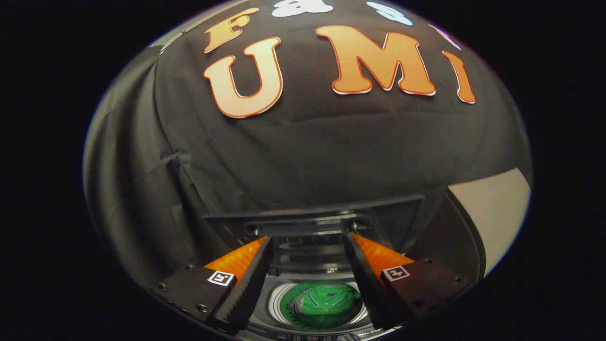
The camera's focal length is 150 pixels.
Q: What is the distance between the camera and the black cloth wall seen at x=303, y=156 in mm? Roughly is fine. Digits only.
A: 571
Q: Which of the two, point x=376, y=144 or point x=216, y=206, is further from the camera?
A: point x=216, y=206
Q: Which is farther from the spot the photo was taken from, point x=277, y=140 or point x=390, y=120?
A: point x=277, y=140
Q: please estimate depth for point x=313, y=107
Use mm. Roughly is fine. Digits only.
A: 461
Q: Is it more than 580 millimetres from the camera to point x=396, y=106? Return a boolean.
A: false
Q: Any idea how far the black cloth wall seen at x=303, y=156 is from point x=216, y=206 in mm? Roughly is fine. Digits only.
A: 548
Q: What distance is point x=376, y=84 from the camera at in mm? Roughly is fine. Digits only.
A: 377
